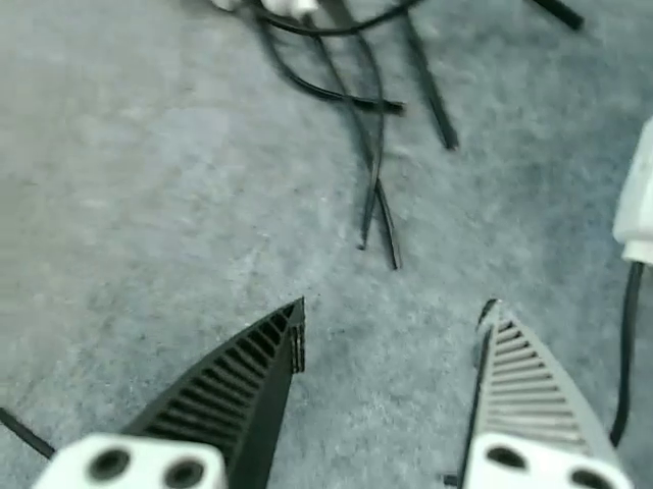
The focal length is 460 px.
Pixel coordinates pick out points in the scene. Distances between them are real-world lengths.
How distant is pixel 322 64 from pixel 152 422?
177 mm

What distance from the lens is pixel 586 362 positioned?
0.168 metres

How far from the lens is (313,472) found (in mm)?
194

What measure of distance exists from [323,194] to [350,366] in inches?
2.98

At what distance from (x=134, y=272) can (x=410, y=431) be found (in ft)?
0.496

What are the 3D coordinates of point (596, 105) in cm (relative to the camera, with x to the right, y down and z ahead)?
(10.3, -5.3, 17.6)

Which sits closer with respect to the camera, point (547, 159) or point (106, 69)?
point (547, 159)

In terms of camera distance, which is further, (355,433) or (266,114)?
(266,114)

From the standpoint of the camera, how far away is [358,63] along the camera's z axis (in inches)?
8.21

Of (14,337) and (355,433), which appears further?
(14,337)

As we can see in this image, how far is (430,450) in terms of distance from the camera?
18.1 cm

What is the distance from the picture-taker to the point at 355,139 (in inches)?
8.04

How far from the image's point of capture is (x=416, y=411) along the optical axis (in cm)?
18.4

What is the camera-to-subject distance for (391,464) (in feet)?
0.607

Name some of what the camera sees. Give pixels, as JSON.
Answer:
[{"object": "cords", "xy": [367, 153]}]

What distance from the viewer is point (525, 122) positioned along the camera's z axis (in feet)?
0.601

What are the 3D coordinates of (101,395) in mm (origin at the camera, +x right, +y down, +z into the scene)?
(-112, 75, 230)

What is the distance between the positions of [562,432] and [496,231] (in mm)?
113
